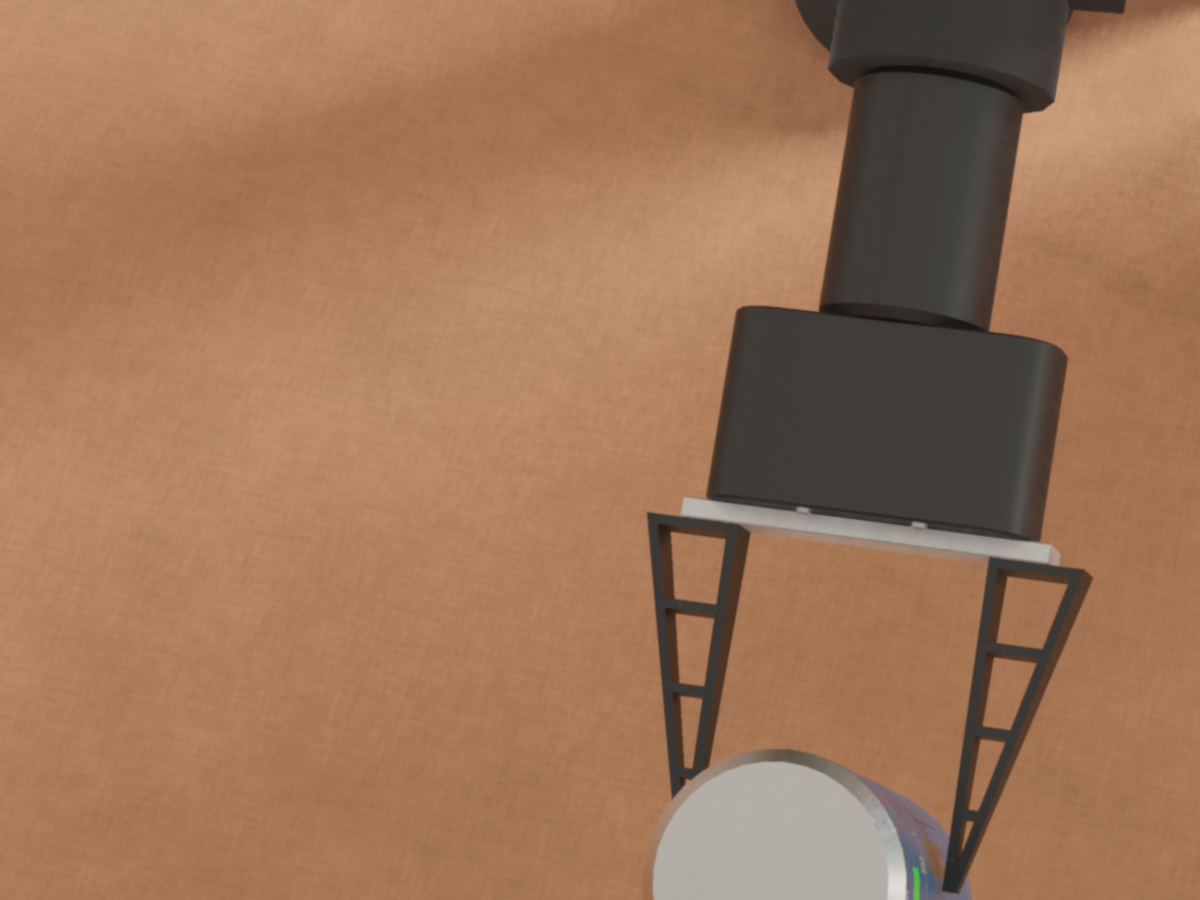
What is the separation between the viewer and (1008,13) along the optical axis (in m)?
1.232

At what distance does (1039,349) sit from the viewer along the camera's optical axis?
122.2cm

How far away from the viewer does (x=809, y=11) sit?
1689 mm

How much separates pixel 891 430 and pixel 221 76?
544 millimetres

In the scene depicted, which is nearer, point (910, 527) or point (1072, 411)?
point (910, 527)

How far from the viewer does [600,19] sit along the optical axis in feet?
5.604

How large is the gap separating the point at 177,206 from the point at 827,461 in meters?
0.498

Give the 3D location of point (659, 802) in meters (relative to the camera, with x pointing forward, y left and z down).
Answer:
(1.512, -0.021, 0.124)

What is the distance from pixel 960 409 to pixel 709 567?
354 millimetres

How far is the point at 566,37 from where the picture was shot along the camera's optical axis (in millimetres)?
1703

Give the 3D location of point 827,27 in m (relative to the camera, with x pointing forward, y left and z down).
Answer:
(1.681, -0.089, -0.165)

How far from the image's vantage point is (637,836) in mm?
1505

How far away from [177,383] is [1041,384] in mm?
485

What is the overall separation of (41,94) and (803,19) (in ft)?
0.988

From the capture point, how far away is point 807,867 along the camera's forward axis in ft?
3.850

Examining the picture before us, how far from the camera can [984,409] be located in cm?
121.9

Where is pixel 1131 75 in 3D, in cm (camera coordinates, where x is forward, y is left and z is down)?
(168.7, -20.8, -14.7)

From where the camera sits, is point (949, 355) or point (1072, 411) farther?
point (1072, 411)

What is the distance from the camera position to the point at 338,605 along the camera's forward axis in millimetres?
1560
